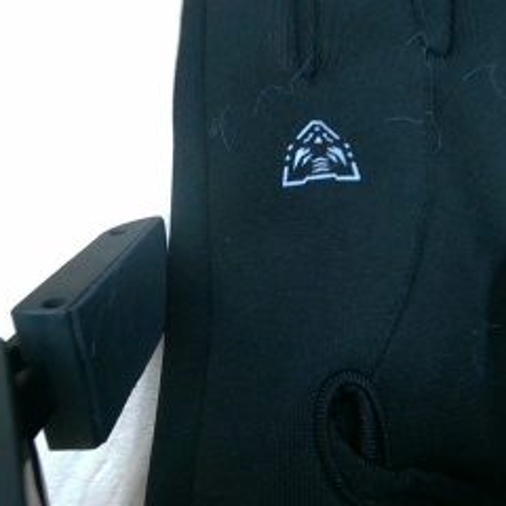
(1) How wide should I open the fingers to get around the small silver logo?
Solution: 15 millimeters.
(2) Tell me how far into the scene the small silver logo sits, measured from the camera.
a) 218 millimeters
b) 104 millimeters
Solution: b
